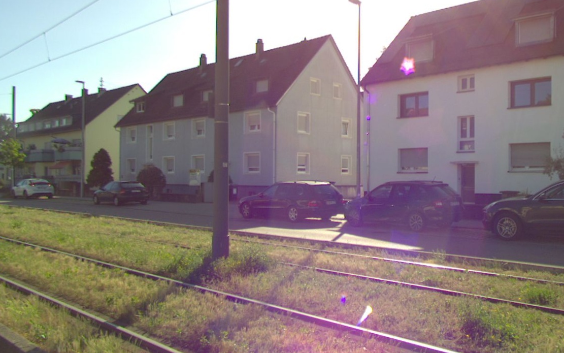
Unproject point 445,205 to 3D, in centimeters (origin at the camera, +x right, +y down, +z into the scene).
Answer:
(476, 84, 1428)

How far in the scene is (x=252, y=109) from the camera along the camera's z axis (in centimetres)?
3511

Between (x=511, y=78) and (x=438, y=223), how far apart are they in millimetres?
11159

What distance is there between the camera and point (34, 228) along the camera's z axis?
1570cm

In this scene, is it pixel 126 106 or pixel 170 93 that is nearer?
pixel 170 93

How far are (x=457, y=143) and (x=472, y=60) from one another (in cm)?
395

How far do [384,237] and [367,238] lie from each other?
56 centimetres

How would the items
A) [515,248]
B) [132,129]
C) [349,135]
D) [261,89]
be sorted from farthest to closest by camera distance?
[132,129]
[349,135]
[261,89]
[515,248]

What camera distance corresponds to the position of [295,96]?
35133 millimetres

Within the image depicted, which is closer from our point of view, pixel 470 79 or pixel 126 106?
pixel 470 79

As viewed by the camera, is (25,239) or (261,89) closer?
(25,239)

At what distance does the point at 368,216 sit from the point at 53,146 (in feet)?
164

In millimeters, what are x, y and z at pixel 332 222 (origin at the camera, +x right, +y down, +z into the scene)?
(1934, 1667, 18967)

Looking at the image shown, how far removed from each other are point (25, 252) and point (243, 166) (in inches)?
1028

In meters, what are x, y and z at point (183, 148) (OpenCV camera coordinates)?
(-7.75, -2.24, 42.25)

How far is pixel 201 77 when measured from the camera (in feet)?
156

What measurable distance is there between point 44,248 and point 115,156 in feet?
161

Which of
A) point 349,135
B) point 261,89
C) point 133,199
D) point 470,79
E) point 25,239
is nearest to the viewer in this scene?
point 25,239

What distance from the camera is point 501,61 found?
2168cm

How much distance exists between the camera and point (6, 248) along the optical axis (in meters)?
11.1

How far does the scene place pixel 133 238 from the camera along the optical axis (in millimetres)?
12317

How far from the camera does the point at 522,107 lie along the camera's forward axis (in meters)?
21.5

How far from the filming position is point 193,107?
4245cm
